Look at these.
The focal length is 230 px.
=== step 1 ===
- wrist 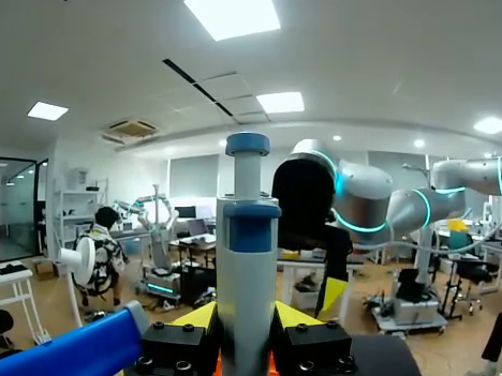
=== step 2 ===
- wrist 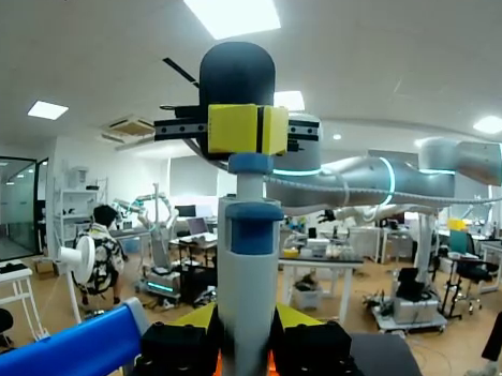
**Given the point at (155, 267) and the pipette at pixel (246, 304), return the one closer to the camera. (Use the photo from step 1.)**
pipette at pixel (246, 304)

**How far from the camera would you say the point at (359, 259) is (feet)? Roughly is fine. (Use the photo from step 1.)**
5

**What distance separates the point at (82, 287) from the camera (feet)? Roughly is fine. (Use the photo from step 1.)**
5

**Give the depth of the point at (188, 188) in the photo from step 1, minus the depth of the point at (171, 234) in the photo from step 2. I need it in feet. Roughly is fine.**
10

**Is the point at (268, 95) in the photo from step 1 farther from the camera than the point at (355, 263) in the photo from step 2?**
Yes.

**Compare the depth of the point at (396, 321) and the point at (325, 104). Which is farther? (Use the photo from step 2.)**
point at (325, 104)

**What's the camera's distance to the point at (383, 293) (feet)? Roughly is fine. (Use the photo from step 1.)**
6

